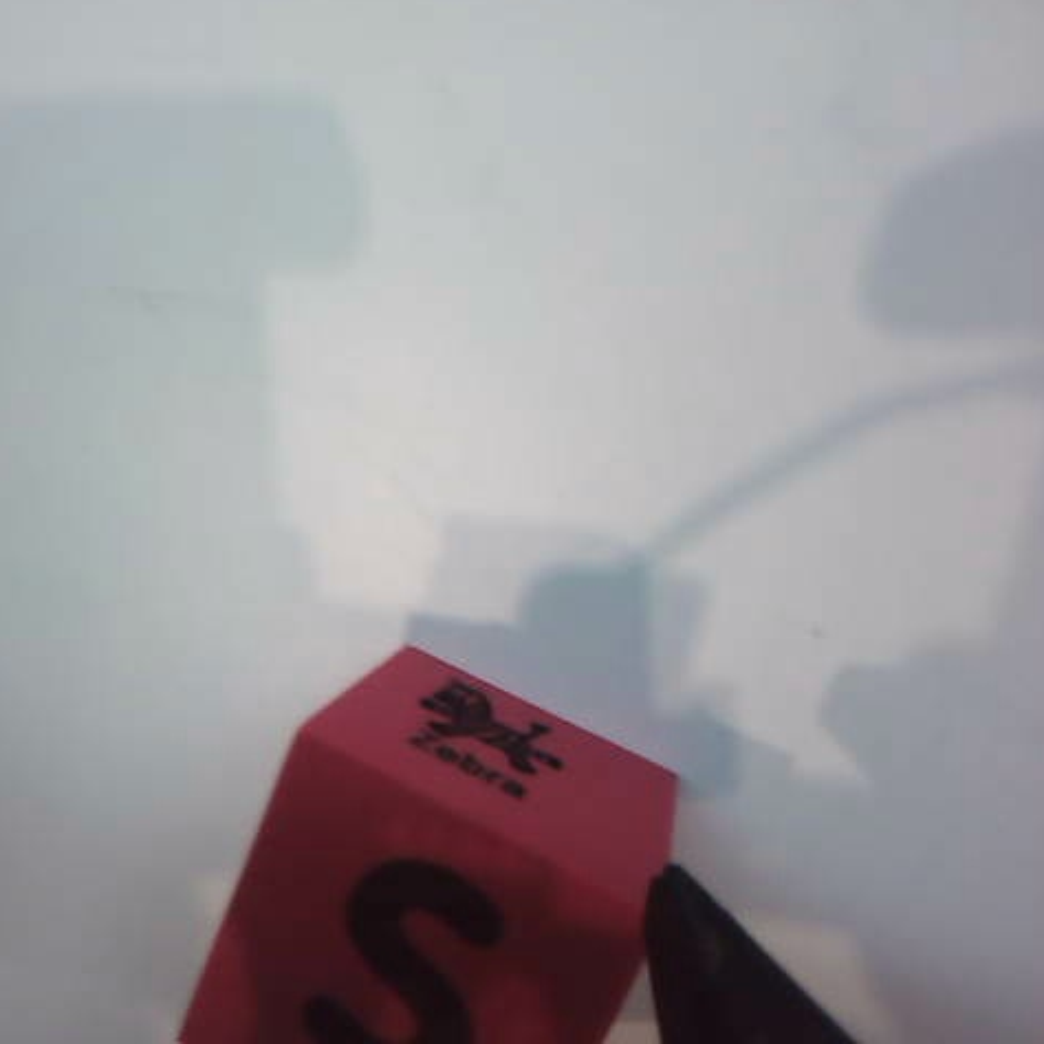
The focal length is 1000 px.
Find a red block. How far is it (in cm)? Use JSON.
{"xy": [459, 851], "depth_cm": 12.4}
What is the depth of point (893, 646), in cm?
15.5
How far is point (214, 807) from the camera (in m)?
0.194
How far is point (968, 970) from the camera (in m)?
0.157
